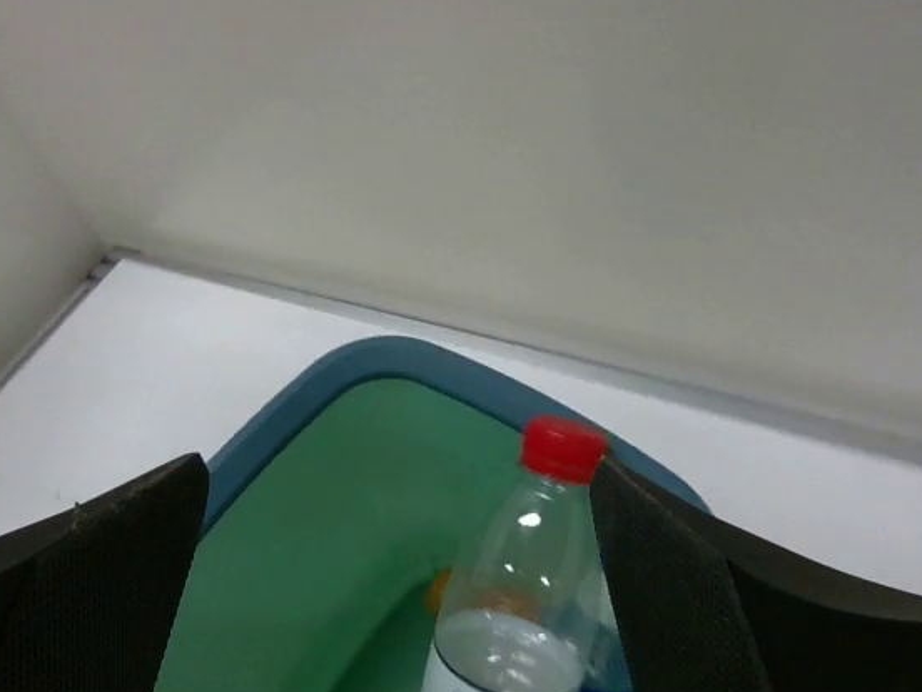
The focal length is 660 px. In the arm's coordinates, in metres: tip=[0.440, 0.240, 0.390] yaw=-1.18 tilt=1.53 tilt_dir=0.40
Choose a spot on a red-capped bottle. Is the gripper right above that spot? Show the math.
Red-capped bottle: at (505, 667)
Where the gripper would land: (464, 650)
Error right in the picture ≈ 0.017 m
Error up in the picture ≈ -0.007 m
Picture right, in the arm's axes = (cos(yaw), sin(yaw)) = (cos(-1.18), sin(-1.18)) = (0.381, -0.925)
Picture up, in the arm's axes = (-sin(yaw), cos(yaw)) = (0.925, 0.381)
Move = error right · picture right + error up · picture up = 0.017 · (0.381, -0.925) + (-0.007) · (0.925, 0.381) = (0.000, -0.018) m
Goal = tip + move = (0.440, 0.240) + (0.000, -0.018) = (0.440, 0.222) m
Distance to move = √(0.000² + (-0.018)²) = 0.018 m
Lined up (within 0.02 m)? 0.018 < 0.02, so yes
